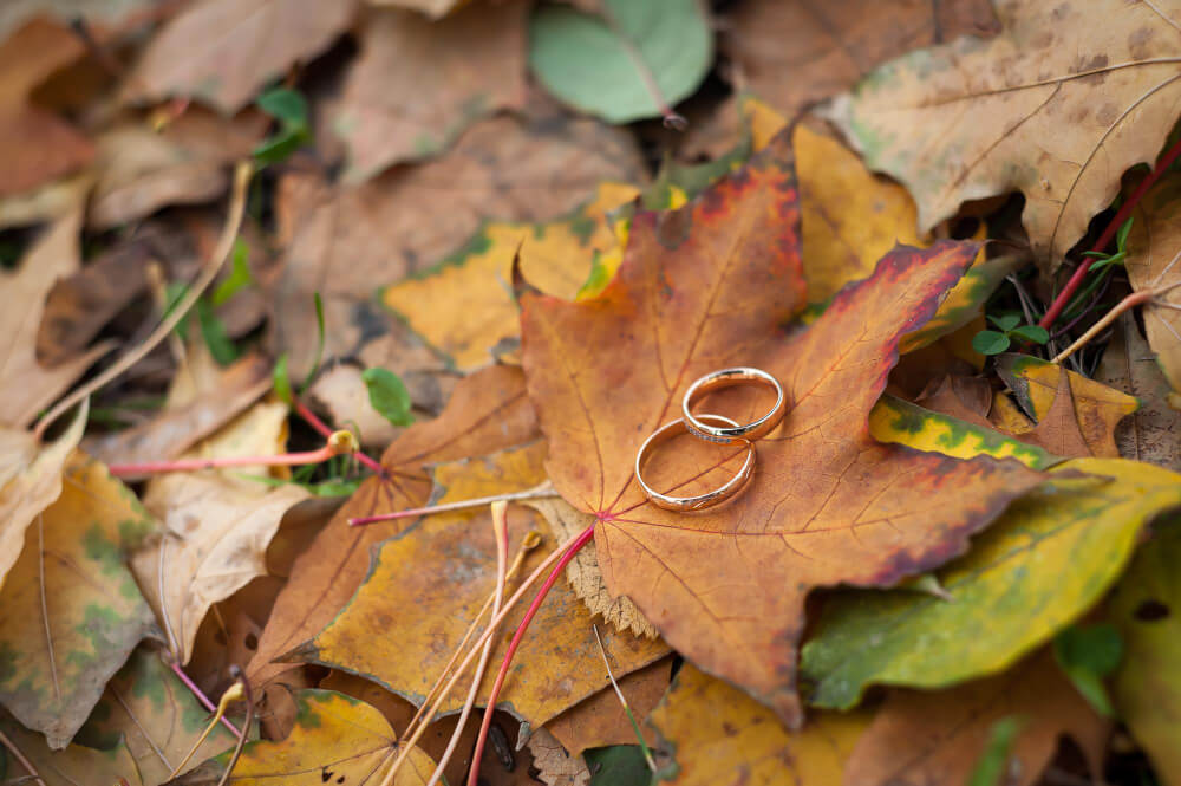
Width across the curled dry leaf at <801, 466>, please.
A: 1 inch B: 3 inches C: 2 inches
B
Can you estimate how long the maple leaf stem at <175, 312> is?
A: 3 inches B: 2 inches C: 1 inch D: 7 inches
A
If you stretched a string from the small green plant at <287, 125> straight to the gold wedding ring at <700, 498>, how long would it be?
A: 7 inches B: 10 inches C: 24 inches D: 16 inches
A
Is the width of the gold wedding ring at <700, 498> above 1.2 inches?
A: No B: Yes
A
